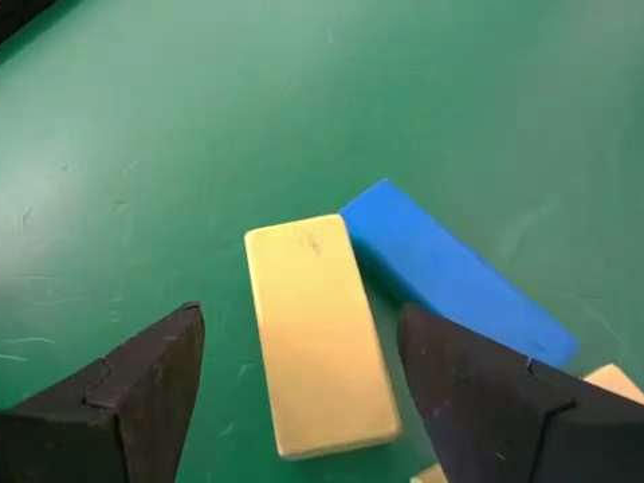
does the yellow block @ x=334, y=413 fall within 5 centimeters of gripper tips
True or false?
true
